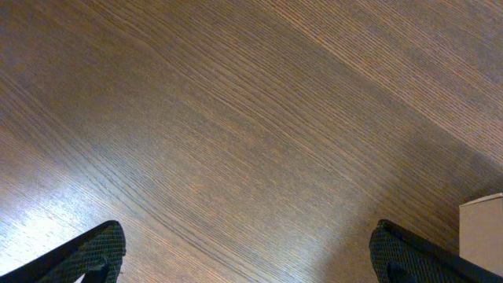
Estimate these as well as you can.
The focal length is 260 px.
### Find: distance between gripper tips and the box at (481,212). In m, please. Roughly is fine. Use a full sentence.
From the end effector fingertips to the box at (481,212) it is 0.26 m.

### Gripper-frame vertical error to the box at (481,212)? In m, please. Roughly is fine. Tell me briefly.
Go 0.09 m down.

